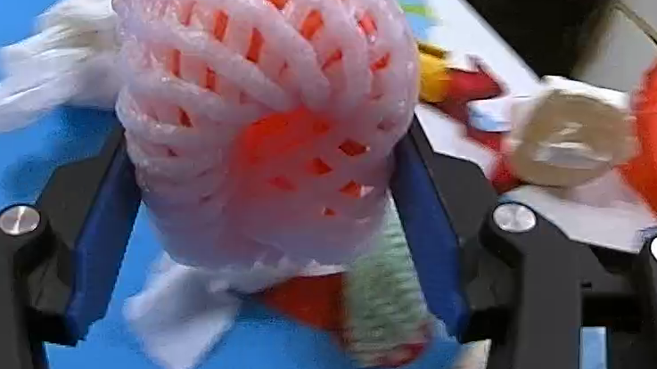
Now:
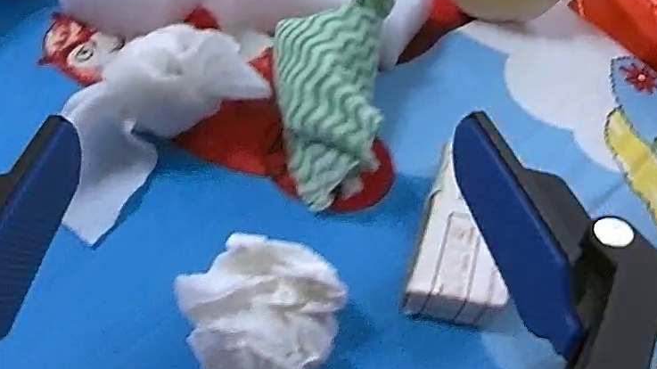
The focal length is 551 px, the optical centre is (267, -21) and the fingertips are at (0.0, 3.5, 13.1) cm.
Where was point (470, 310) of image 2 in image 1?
out of view
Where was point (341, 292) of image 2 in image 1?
out of view
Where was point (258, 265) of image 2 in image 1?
out of view
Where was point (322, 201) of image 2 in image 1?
[369, 361]
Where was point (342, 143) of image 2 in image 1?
[394, 326]
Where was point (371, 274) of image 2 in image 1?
out of view
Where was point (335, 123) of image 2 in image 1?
[390, 312]
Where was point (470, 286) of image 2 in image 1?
out of view
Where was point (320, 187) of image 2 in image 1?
[369, 351]
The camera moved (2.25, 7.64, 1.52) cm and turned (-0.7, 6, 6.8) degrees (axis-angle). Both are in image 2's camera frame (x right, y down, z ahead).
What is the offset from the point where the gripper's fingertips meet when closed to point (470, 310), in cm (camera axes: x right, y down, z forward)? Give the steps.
Same point in image 1: out of view, so can't triangulate
Depth by eye: about 13.8 cm
Right of the camera: about 6.2 cm
Down from the camera: about 10.1 cm
Offset = (right, down, depth) - fingertips = (6.2, 10.1, 13.8) - (0.0, 3.5, 13.1) = (6.2, 6.6, 0.7) cm
Between the fingers? no
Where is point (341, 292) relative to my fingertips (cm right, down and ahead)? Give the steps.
Same point in image 1: out of view, so can't triangulate
Depth by eye: about 13.5 cm
Right of the camera: about 2.1 cm
Down from the camera: about 8.7 cm
Offset = (right, down, depth) - fingertips = (2.1, 8.7, 13.5) - (0.0, 3.5, 13.1) = (2.1, 5.2, 0.4) cm
Between the fingers? no
